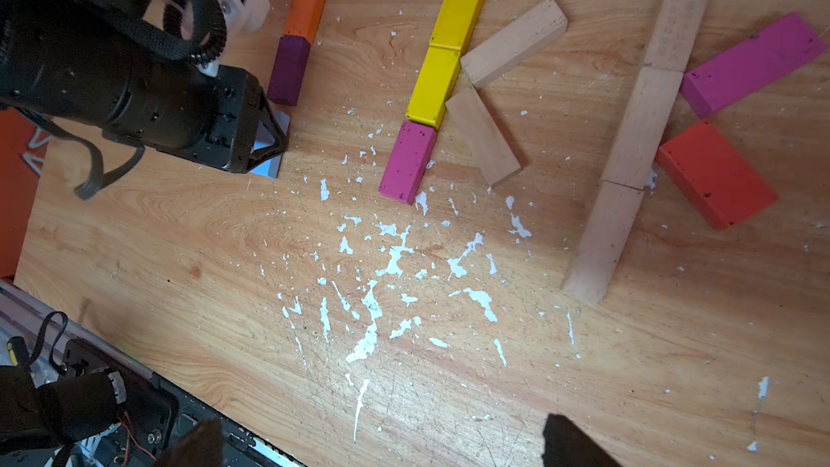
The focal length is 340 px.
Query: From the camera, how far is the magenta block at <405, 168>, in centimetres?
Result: 28.0 centimetres.
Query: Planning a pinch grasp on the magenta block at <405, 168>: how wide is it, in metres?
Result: 0.032 metres.
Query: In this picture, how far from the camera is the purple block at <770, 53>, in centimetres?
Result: 20.3 centimetres.
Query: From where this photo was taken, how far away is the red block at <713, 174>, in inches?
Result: 8.2 inches.
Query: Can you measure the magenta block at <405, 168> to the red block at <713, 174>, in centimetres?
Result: 20.0 centimetres.
